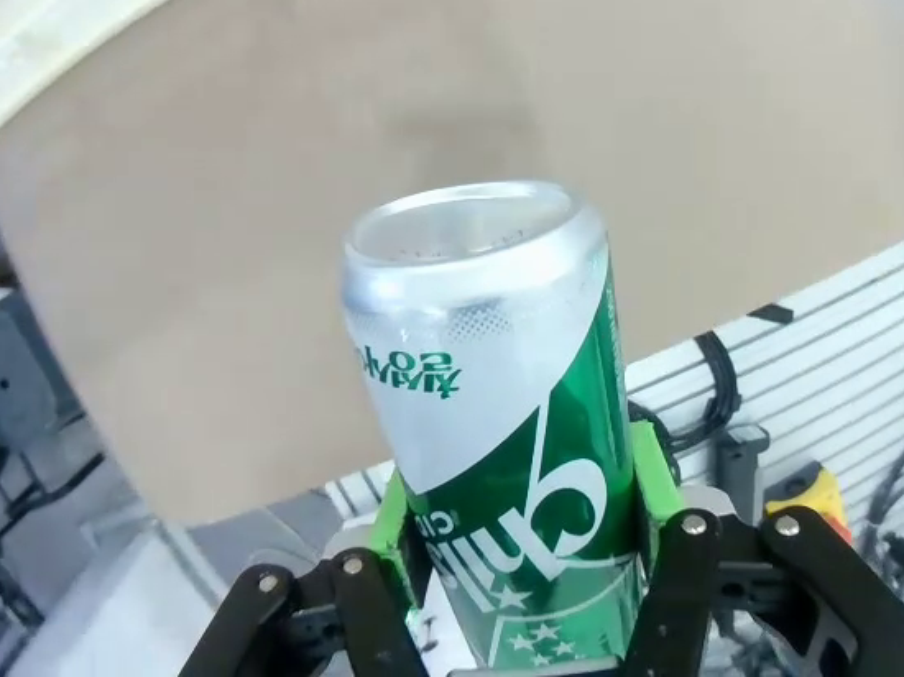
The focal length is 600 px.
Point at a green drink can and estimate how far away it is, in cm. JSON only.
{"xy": [479, 298], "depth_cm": 9.0}
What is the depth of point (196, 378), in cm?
37.4
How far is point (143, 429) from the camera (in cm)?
38.0
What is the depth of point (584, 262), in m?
0.096
